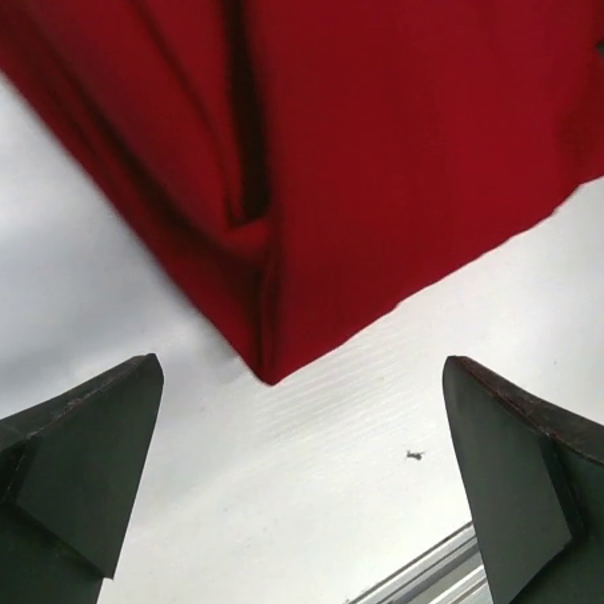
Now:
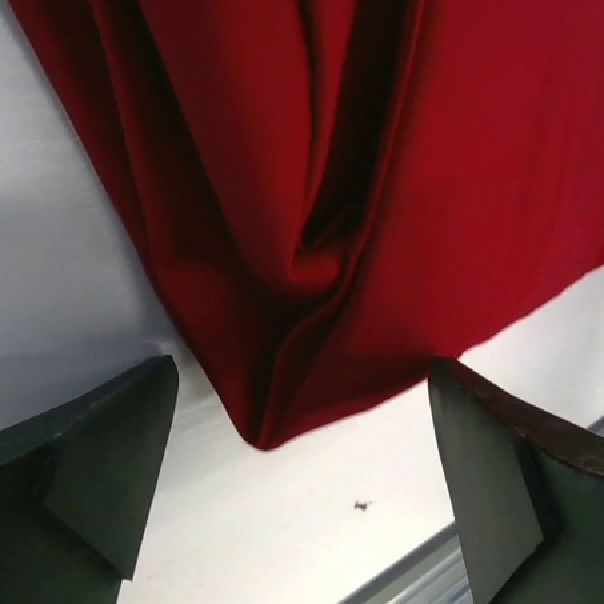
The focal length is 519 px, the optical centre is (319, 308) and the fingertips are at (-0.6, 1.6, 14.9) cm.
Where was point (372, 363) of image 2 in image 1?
[338, 299]
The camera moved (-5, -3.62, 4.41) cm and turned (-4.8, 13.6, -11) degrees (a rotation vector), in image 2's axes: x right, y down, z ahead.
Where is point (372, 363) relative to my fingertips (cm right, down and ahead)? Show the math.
Match in image 1: (338, 299)
Lens distortion: small
Without the rotation = (338, 299) rotated by (4.8, -13.6, 11) degrees = (220, 247)
Disparity in x = 220 − 372 = -152 px
Pixels from centre = 220 − 319 = -99 px
Depth = (focal length × move right − pixels from centre × move ahead) ÷ disparity = (519 × (-5) − (-99) × 4.41) ÷ (-152) = (-2595 − (-436.59)) ÷ (-152) = -2158.41 ÷ (-152) = 14.2 cm
Right of the camera = (x − centre x) × depth ÷ focal length = (372 − 319) × 14.2 ÷ 519 = 1.5 cm
Down from the camera = (y − centre y) × depth ÷ focal length = (363 − 308) × 14.2 ÷ 519 = 1.5 cm
Offset = (right, down, depth) − fingertips = (1.5, 1.5, 14.2) − (-0.6, 1.6, 14.9) = (2.1, -0.1, -0.7) cm
Between the fingers? maybe
